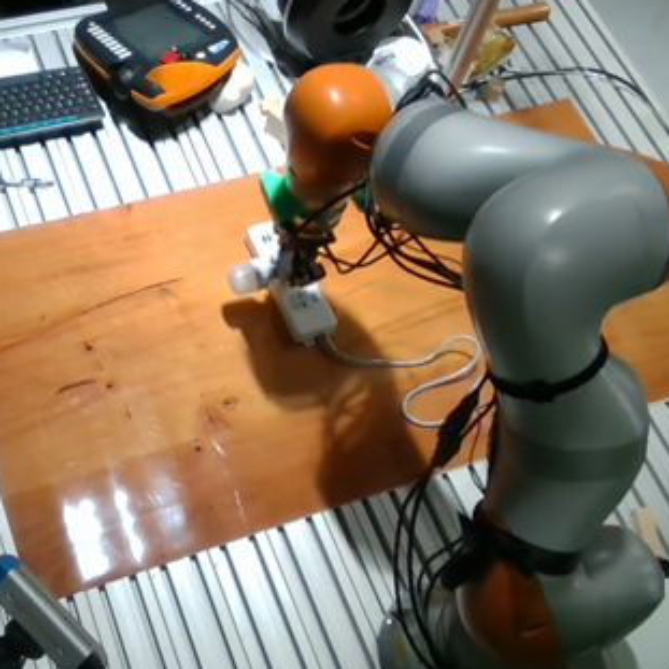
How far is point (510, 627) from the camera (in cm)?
95.3
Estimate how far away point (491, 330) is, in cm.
85.3
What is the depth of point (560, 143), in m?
0.92
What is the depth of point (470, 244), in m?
0.84
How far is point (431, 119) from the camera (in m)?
0.98
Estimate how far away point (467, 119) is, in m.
0.96
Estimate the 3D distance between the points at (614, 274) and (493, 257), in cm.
9.8
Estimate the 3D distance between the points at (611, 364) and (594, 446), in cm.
7.6
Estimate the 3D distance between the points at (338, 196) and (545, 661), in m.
0.60
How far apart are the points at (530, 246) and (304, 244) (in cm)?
59.4
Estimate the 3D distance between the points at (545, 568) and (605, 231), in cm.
33.0
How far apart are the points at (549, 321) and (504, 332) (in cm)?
4.0
